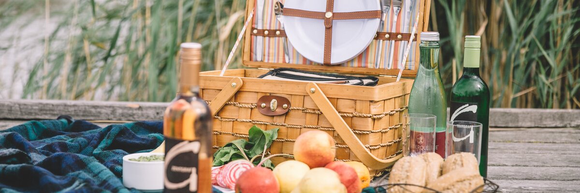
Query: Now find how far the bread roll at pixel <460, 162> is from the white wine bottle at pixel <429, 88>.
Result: Measured point to point, the white wine bottle at pixel <429, 88> and the bread roll at pixel <460, 162> are 0.33 m apart.
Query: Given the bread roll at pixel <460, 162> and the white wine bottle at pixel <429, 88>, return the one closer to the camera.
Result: From the camera's viewpoint, the closer of the bread roll at pixel <460, 162> and the white wine bottle at pixel <429, 88> is the bread roll.
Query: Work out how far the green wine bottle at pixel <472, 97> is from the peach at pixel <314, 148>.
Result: The distance of the green wine bottle at pixel <472, 97> from the peach at pixel <314, 148> is about 0.35 m.
